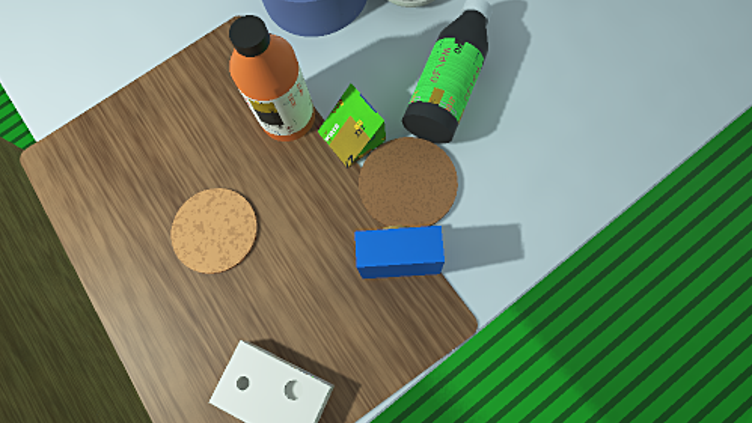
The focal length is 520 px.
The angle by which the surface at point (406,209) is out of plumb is 90°.
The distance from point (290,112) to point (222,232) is 0.14 m.
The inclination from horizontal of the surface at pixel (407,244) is 0°.
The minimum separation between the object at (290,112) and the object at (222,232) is 0.07 m.
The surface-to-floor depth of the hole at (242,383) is 0.01 m.
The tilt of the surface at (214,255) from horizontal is 0°.
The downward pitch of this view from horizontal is 73°.
